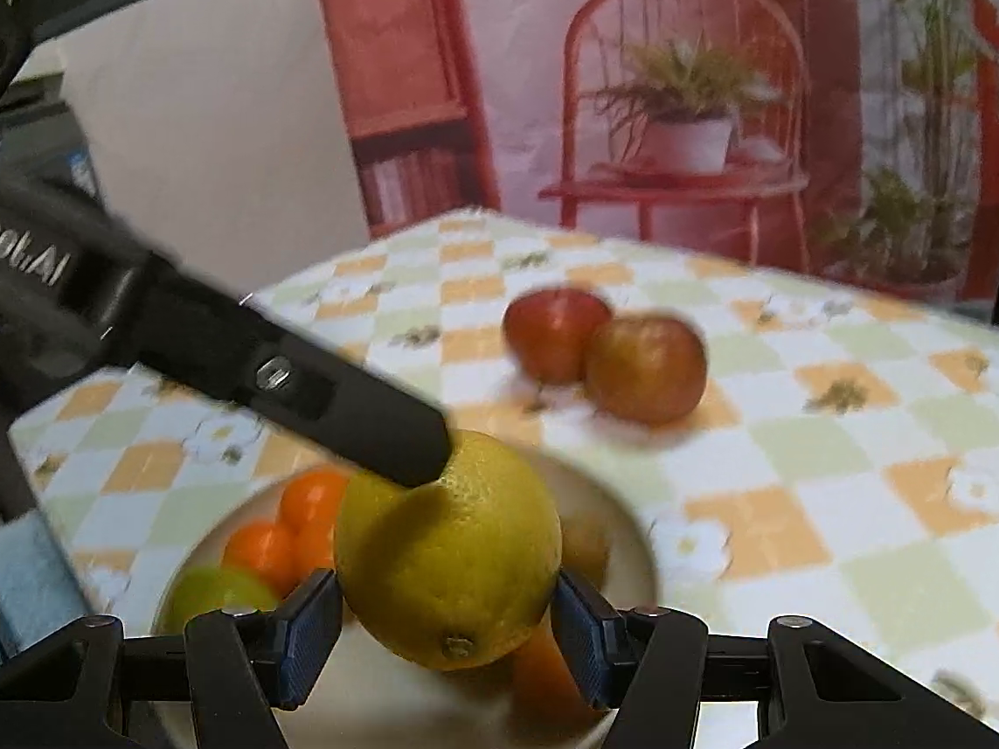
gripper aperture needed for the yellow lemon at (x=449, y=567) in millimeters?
About 48 millimeters.

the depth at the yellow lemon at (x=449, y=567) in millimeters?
About 124 millimeters.

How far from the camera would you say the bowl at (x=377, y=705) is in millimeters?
About 222 millimeters.

